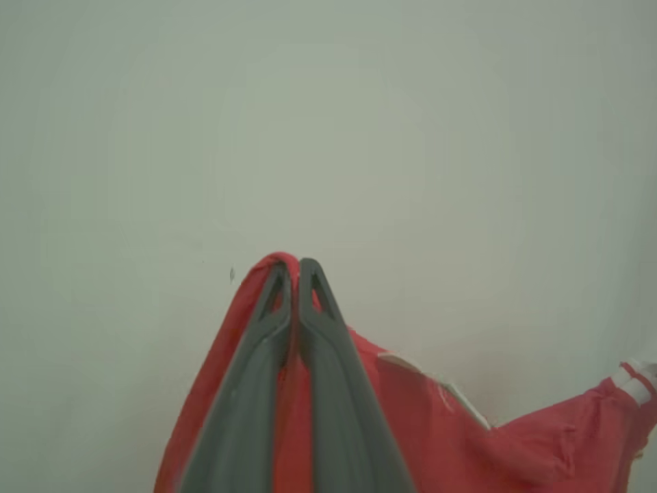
(1) Compute the depth of point (284,96) in camera coordinates. Tell me briefly.
Solution: Around 34.9 cm.
(2) Would point (136,294) be farther from the viewpoint than point (534,175)?
Solution: No
(3) Is point (459,167) nearer than 17 cm to the camera or not?
Solution: No
(4) Need depth of point (3,310) from the camera. Tell me briefly.
Solution: Roughly 18.0 cm from the viewpoint.
(5) How far back from the lens is point (5,203)? Tell me briefly.
Solution: Around 18.0 cm.
(6) Point (131,77) — depth? Answer in a sentence.
Solution: It's 28.6 cm away.
(7) Point (284,96) and point (534,175): distance? Tell me briefly.
Solution: 37.4 cm or so.
